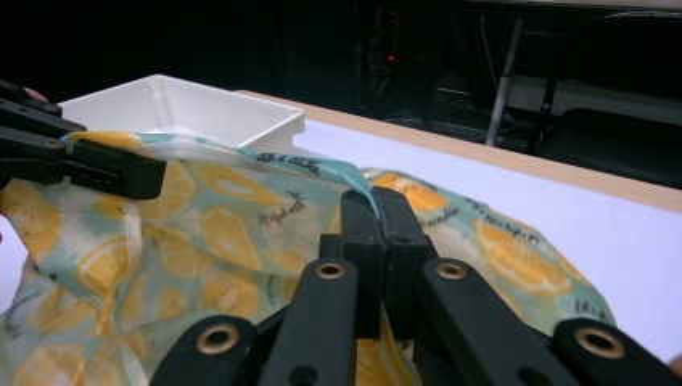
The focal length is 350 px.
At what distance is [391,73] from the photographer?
2.11 meters

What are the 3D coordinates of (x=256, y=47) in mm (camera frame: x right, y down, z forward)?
(-374, -661, 1570)

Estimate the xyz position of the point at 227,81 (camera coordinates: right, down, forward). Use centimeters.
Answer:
(-53.7, -54.2, 167.3)

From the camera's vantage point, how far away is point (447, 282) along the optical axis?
6.7 cm

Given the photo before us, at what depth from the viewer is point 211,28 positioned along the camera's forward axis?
5.077 feet

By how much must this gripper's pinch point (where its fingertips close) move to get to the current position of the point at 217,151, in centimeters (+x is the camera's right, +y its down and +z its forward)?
(-6.5, -2.8, 4.8)

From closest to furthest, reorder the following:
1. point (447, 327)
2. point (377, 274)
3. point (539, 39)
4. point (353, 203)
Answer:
point (447, 327) → point (377, 274) → point (353, 203) → point (539, 39)

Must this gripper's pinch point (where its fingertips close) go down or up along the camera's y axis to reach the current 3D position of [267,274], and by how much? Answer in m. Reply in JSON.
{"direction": "down", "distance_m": 0.031}

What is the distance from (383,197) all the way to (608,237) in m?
0.34

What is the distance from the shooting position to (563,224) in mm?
353

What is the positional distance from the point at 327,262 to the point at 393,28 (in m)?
2.21

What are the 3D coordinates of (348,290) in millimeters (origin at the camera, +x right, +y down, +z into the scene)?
(2, 18, 65)

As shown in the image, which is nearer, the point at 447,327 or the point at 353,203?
the point at 447,327

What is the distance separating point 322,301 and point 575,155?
41.10 inches

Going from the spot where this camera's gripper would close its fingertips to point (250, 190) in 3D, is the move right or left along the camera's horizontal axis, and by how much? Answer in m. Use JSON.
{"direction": "left", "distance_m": 0.052}

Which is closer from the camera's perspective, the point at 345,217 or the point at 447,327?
the point at 447,327

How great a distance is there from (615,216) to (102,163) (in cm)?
44.6

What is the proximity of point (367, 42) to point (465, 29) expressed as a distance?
21.56 inches

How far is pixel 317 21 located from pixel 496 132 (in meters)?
0.98

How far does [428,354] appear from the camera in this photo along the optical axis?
74 millimetres

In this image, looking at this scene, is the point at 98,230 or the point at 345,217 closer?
the point at 345,217

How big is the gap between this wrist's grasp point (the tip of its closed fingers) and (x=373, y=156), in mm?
367

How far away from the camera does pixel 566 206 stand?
37.5 cm

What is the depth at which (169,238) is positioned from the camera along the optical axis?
0.18 m

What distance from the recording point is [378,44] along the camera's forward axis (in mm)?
2040

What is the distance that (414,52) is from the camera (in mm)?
1849

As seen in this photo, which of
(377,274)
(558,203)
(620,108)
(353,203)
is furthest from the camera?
(620,108)
